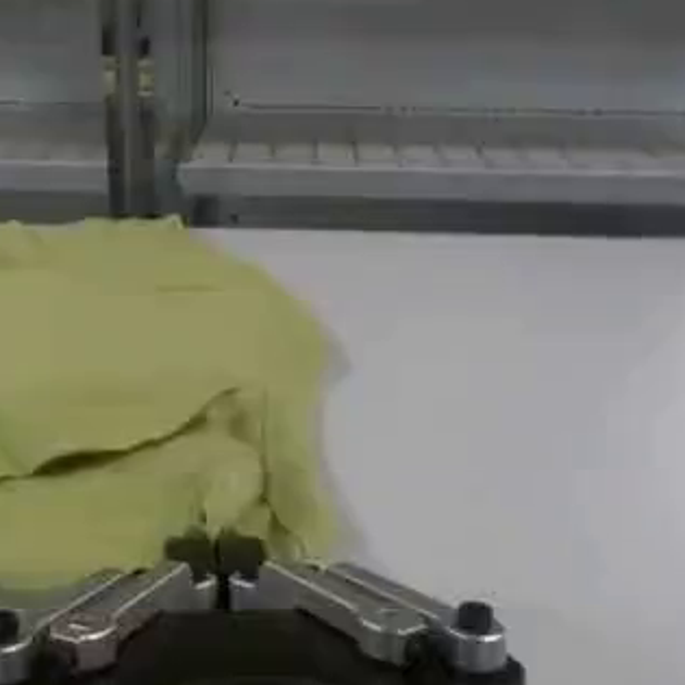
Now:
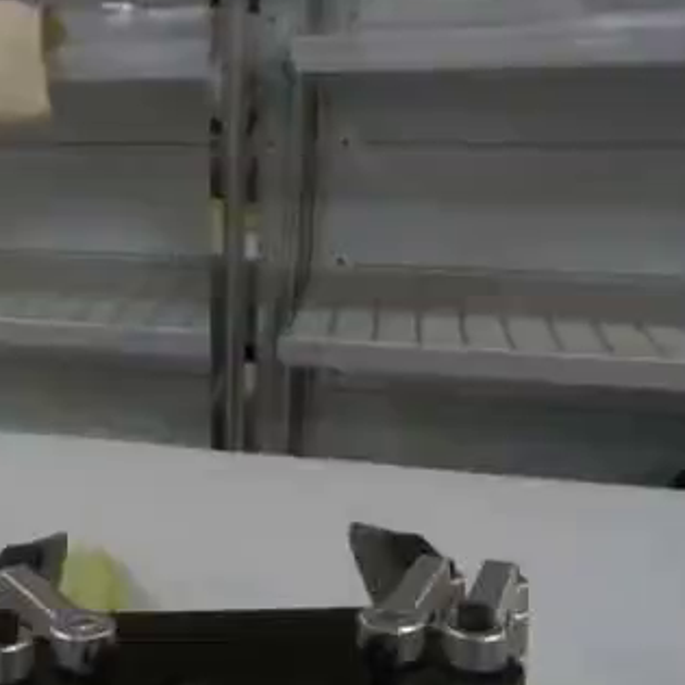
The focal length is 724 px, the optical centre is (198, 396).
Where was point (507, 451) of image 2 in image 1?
hidden
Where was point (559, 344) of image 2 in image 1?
[445, 163]
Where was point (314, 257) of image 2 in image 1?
[209, 100]
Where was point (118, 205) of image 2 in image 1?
[0, 47]
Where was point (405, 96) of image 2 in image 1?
out of view
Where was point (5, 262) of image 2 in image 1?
out of view
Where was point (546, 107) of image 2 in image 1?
out of view
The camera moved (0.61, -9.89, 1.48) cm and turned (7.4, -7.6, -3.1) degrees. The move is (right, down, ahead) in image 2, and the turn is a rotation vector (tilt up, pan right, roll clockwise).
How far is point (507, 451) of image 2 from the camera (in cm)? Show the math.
Match in image 1: hidden, so can't triangulate
Depth ≈ 131.8 cm
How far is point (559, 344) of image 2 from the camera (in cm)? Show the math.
Match in image 1: (445, 163)
Lens distortion: small
With the camera's turn undone = (445, 163) rotated by (-7.4, 7.6, 3.1) degrees = (558, 269)
Disparity in y = 269 − 344 = -75 px
Pixels from centre = 269 − 396 = -127 px
Depth = (focal length × move down − pixels from centre × move ahead) ÷ disparity = (724 × (-9.89) − (-127) × 1.48) ÷ (-75) = (-7160.36 − (-187.96)) ÷ (-75) = -6972.4 ÷ (-75) = 93.0 cm
